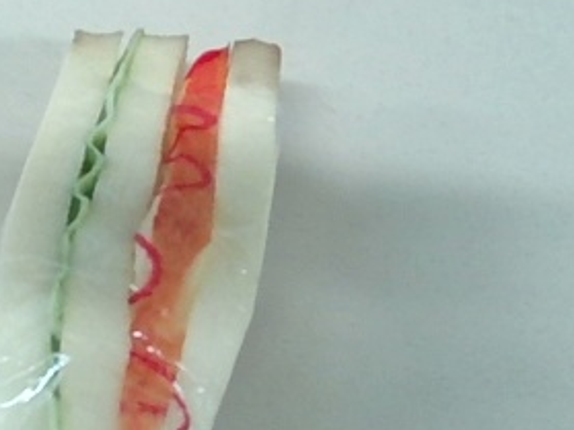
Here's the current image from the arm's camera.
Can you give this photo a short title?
Layered sandwich in clear wrap
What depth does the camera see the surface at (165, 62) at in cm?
I'd say 14.6 cm.
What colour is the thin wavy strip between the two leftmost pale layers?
Pale green
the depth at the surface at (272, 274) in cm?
I'd estimate 24.0 cm.
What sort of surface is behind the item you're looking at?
It is a plain, pale grey surface.
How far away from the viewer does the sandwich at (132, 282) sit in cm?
12.7 cm, roughly.
